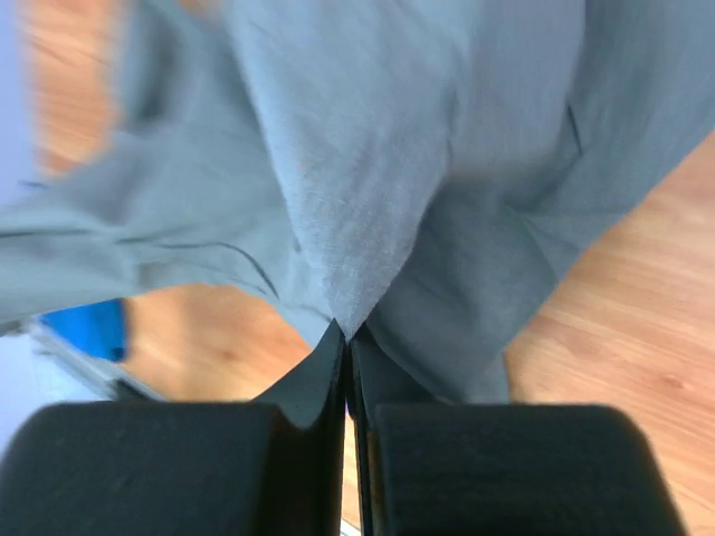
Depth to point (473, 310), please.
11.4 inches

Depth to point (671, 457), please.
10.3 inches

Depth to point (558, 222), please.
10.3 inches

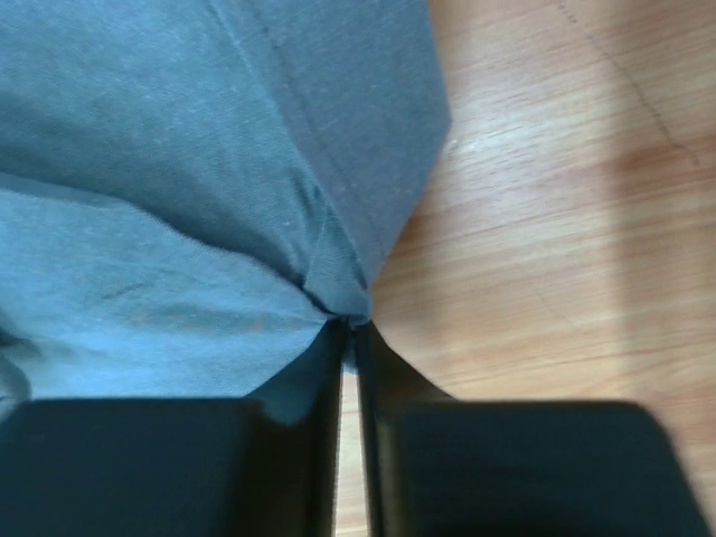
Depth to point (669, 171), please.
4.6 inches

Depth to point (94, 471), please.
1.2 inches

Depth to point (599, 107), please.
4.4 inches

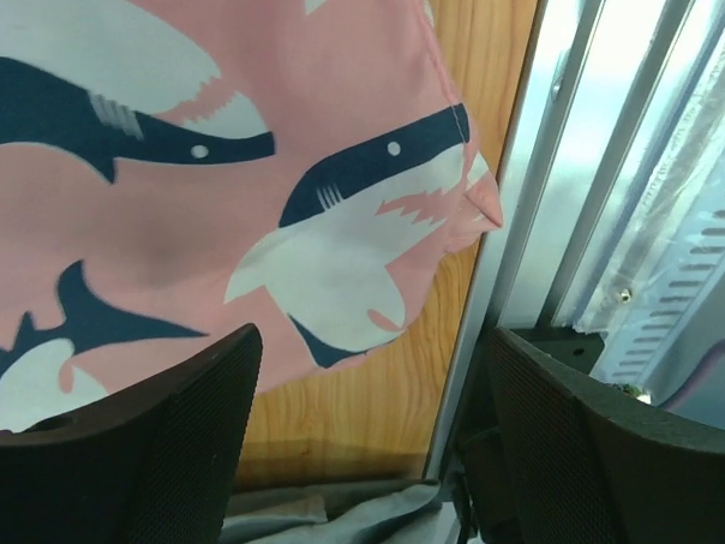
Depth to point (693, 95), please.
6.4 inches

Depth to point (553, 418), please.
3.7 inches

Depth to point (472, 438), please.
11.5 inches

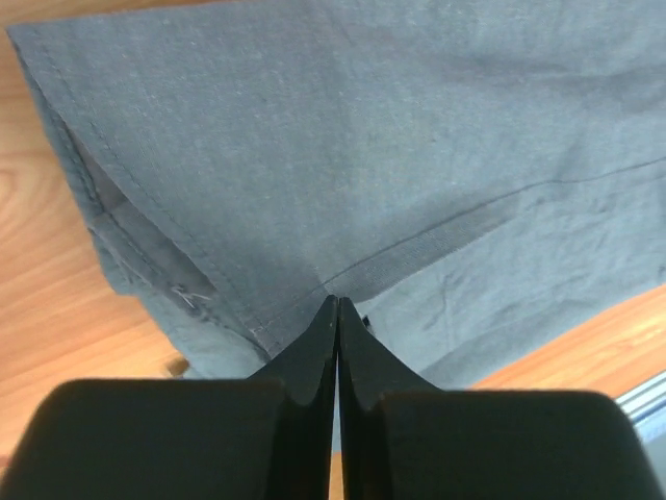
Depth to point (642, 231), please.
10.4 inches

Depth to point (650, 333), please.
14.3 inches

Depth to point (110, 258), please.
5.8 inches

